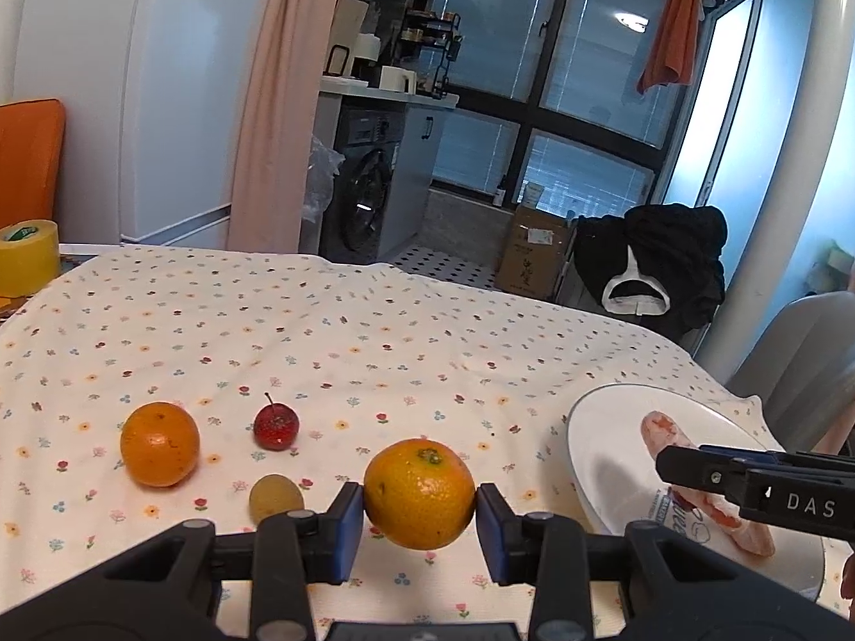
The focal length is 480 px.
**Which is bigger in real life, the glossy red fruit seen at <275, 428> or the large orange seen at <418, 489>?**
large orange

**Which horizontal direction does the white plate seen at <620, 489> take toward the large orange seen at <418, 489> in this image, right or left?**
left

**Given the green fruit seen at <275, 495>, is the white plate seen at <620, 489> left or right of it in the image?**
right

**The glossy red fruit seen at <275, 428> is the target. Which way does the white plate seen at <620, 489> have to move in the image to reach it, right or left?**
left

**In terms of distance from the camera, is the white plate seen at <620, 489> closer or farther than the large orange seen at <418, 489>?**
farther

